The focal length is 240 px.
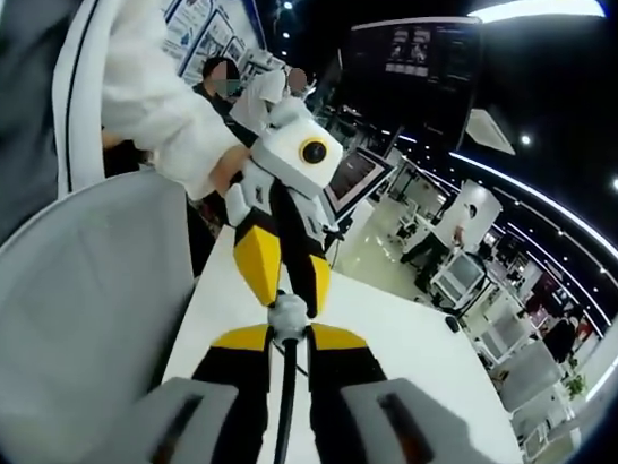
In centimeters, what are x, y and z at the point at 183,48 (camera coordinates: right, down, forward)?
(-115.3, -173.4, 151.9)

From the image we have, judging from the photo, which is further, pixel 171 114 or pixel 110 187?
pixel 171 114

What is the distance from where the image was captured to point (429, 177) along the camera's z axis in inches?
212.81

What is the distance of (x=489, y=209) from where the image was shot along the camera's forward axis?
481.0 centimetres

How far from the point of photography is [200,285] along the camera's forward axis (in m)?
0.44

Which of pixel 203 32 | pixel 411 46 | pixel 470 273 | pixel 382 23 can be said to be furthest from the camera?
pixel 470 273

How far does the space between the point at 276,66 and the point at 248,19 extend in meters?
1.17

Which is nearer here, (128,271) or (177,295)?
(128,271)

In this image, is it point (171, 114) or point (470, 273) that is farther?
point (470, 273)

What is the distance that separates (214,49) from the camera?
6.902 ft

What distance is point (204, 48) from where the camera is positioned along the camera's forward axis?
186.9 cm

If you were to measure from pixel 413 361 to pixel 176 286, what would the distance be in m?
0.65

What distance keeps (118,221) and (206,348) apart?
0.25 m

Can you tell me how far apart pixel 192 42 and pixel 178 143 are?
241.8 cm

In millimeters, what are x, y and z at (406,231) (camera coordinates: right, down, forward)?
(1933, 4, 4442)

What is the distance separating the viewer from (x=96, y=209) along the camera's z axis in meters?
0.17

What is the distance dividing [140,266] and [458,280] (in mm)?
2772

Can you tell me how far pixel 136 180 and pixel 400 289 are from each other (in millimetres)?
3192

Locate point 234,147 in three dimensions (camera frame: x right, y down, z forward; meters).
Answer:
(-0.086, -0.098, 0.257)

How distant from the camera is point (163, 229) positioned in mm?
314

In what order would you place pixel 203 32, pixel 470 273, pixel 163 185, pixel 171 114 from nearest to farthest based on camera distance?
pixel 171 114
pixel 163 185
pixel 203 32
pixel 470 273

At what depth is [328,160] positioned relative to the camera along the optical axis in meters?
0.21

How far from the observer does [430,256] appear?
11.014 feet
